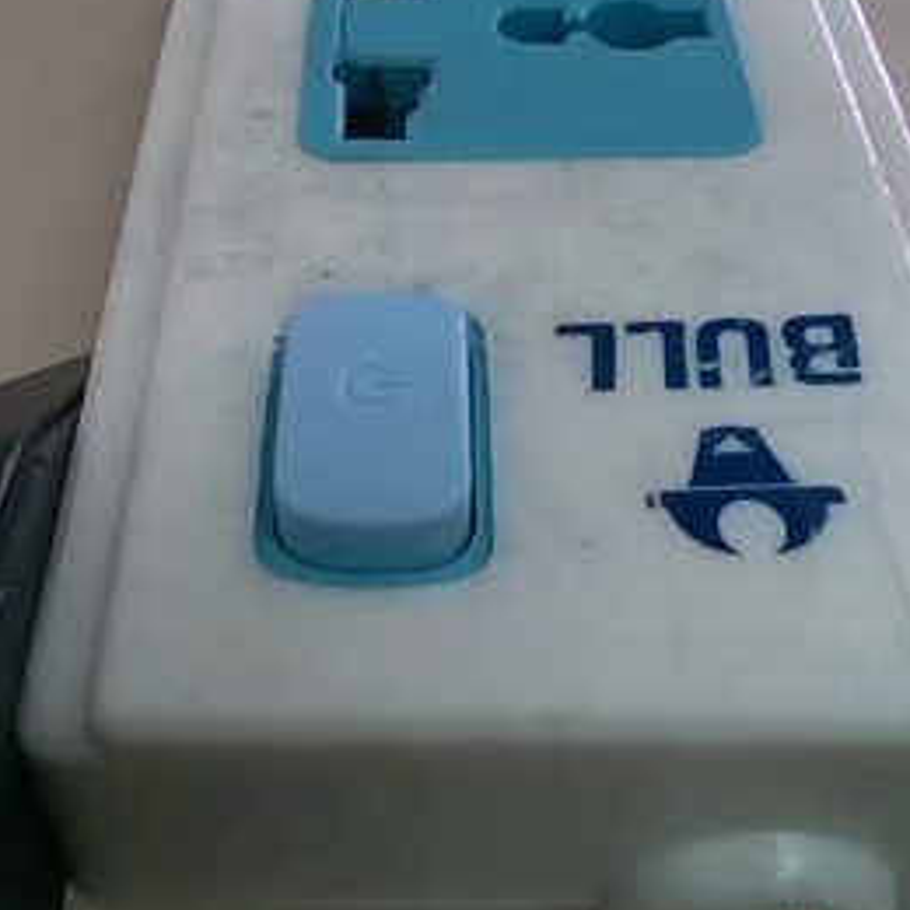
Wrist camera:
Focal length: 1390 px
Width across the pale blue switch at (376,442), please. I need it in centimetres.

About 1.1 cm

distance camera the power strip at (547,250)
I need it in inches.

About 3.5 in

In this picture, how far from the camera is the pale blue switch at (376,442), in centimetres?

About 7.5 cm

